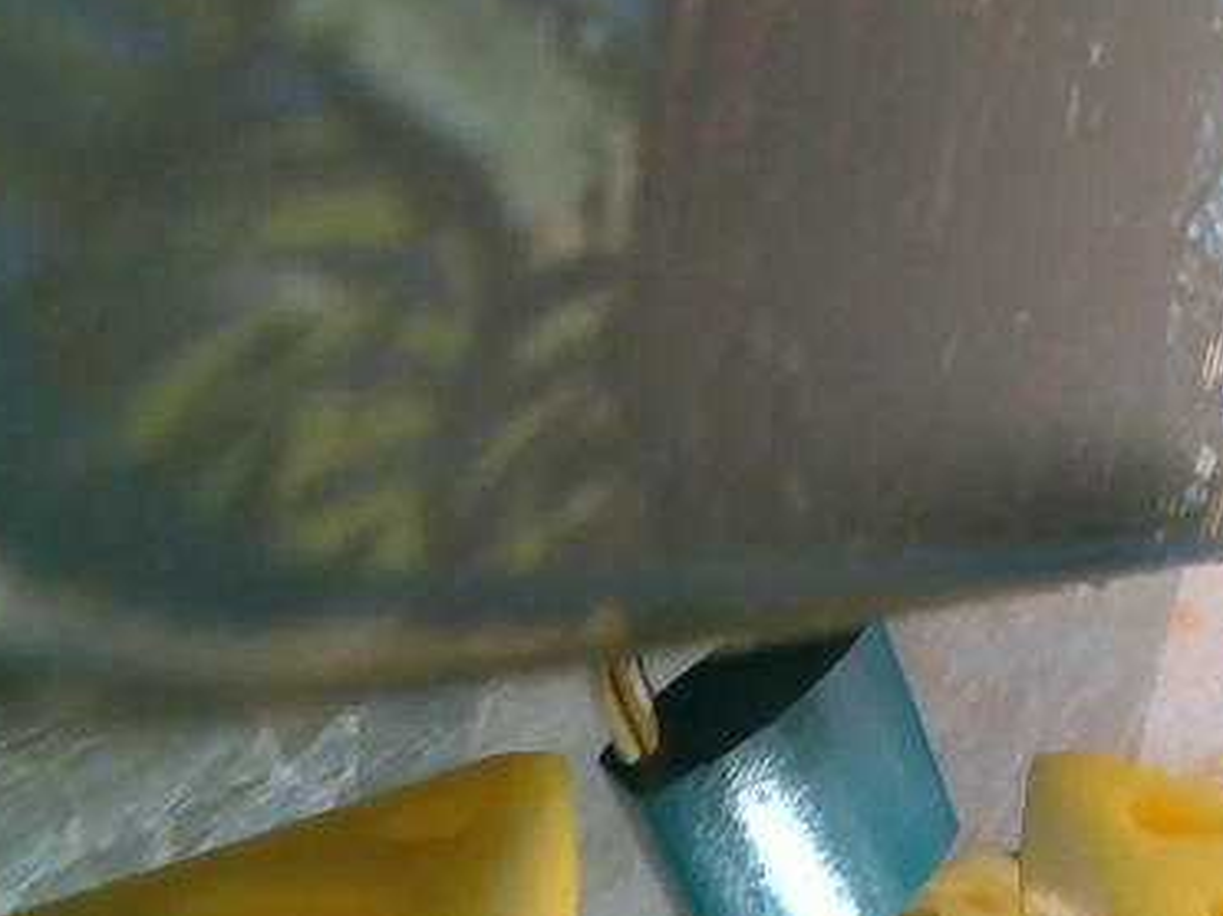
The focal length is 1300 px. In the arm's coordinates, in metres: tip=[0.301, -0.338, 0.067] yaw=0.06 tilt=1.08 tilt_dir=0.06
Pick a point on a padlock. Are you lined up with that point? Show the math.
Padlock: at (779, 779)
Spot straight below the gripper: (725, 786)
Gap right in the image ≈ 0.005 m
Gap up in the image ≈ -0.002 m
Image right, in the arm's axes = (cos(yaw), sin(yaw)) = (cos(0.06), sin(0.06)) = (0.998, 0.060)
Image up, in the arm's axes = (-sin(yaw), cos(yaw)) = (-0.060, 0.998)
Move = gap right * image right + gap up * image up = 0.005 * (0.998, 0.060) + (-0.002) * (-0.060, 0.998) = (0.005, -0.002) m
Target = tip + move = (0.301, -0.338) + (0.005, -0.002) = (0.306, -0.340) m
Length of the move = sqrt(0.005^2 + (-0.002)^2) = 0.005 m
Lined up (within 0.02 m)? 0.005 < 0.02, so yes
